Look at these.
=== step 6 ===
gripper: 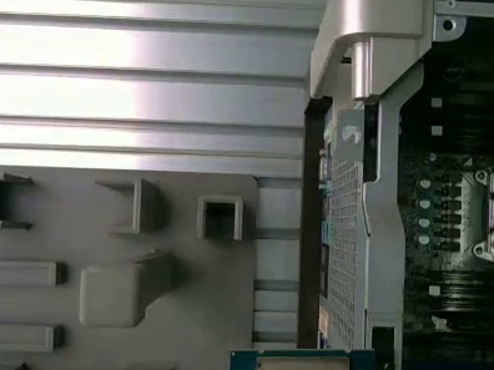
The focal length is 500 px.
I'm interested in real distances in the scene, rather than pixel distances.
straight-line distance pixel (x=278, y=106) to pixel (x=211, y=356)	19.9 centimetres
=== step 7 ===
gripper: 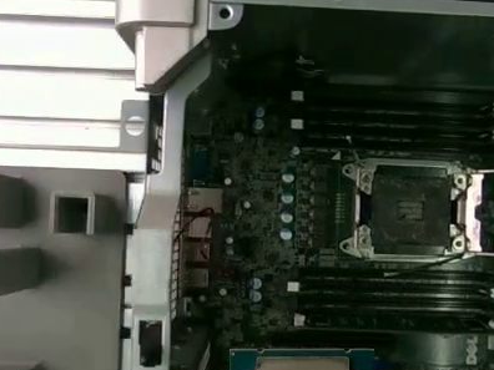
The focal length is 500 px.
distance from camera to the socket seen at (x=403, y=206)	35.9 centimetres
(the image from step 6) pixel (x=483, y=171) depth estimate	36.2 centimetres
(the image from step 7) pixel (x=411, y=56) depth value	30.1 centimetres
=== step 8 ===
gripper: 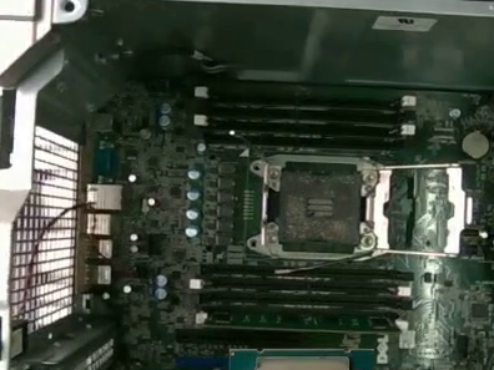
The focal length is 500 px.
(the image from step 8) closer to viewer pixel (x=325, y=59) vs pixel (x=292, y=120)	pixel (x=325, y=59)
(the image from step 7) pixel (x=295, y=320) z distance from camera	33.7 centimetres
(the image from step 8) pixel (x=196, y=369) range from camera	33.3 centimetres
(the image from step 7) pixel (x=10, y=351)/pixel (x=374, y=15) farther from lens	pixel (x=10, y=351)
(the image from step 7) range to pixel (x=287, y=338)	34.7 centimetres
